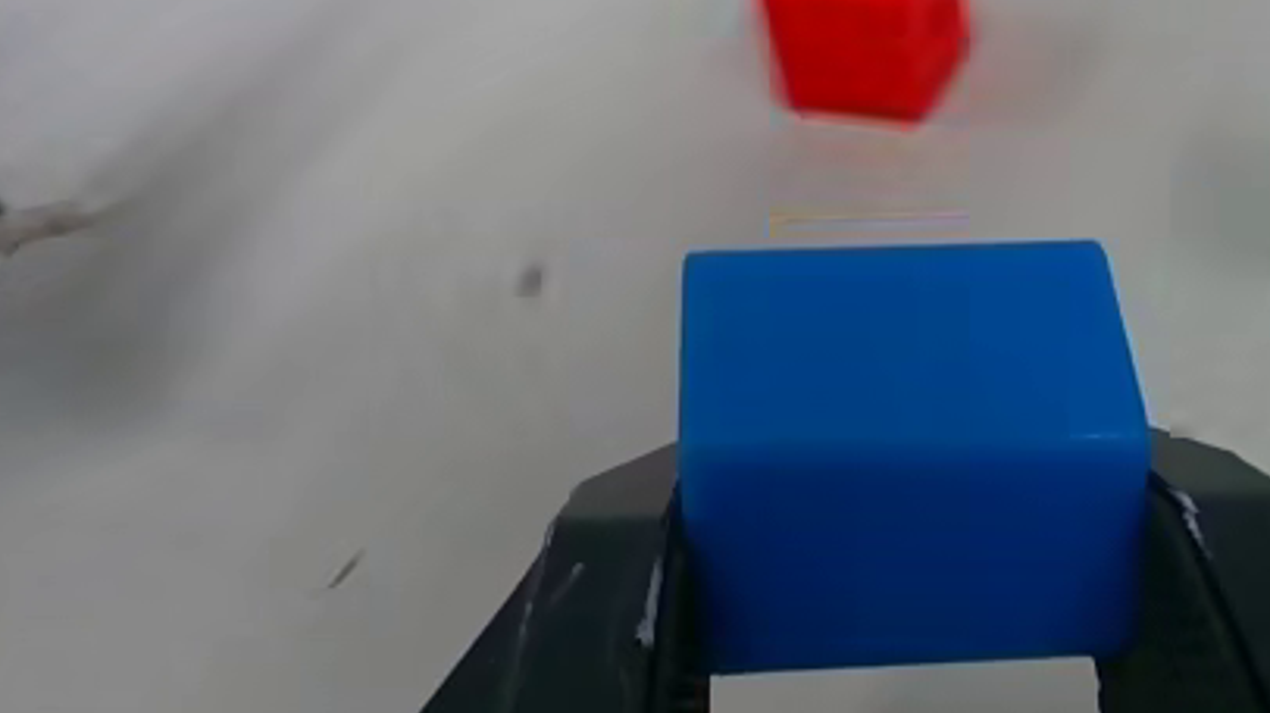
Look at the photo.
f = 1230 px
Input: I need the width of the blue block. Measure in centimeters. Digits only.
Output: 3.0
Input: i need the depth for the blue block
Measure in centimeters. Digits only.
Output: 7.6
